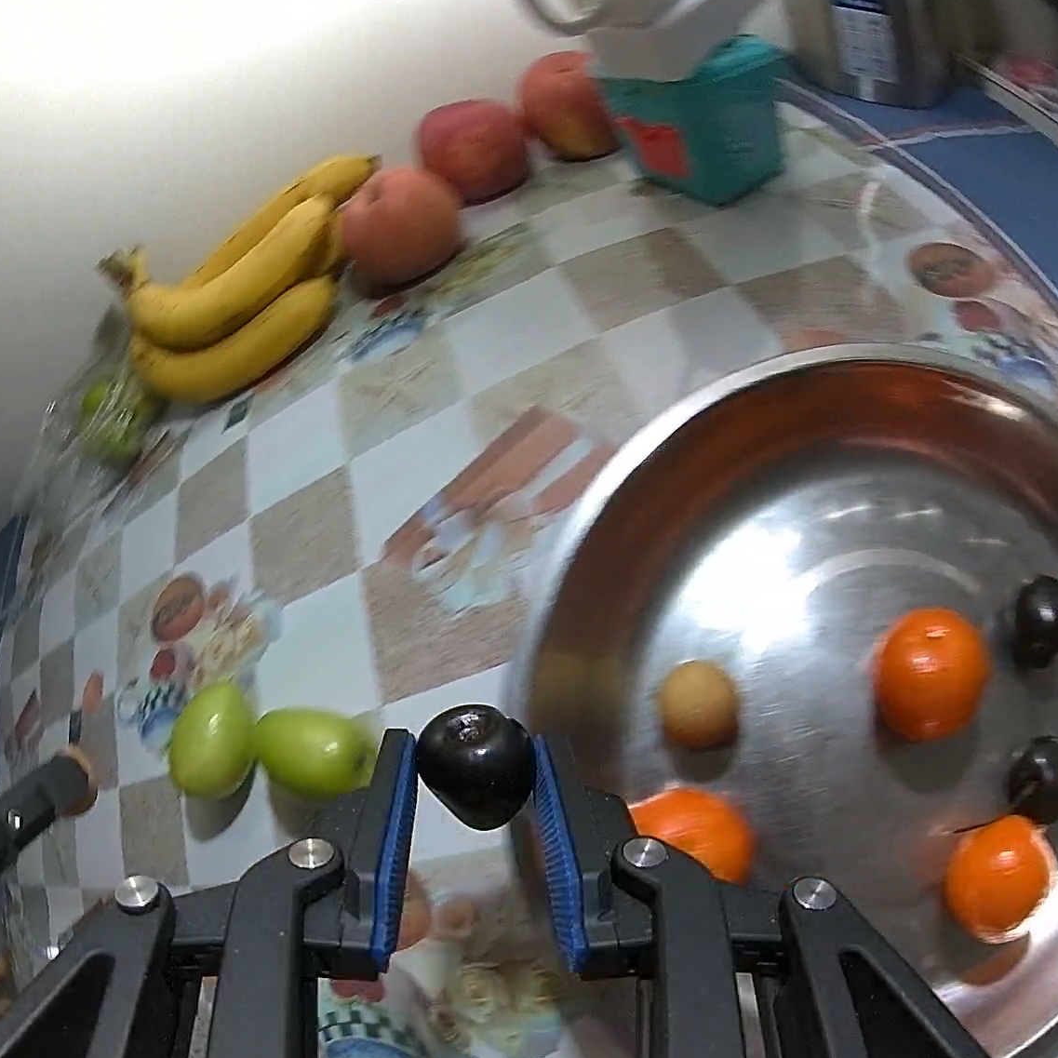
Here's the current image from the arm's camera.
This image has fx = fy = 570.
- How far do you reckon the oranges @ (931,674) is from the dark plum @ (475,765)? Give it in centimetres. No need to be exact.
- approx. 12 centimetres
- Measure the width of the dark plum from the image. Give it in centimetres. No need to be exact.
- approx. 3 centimetres
- How far does the camera sit from the dark plum? Give it in centimetres. No need to be exact.
- approx. 11 centimetres
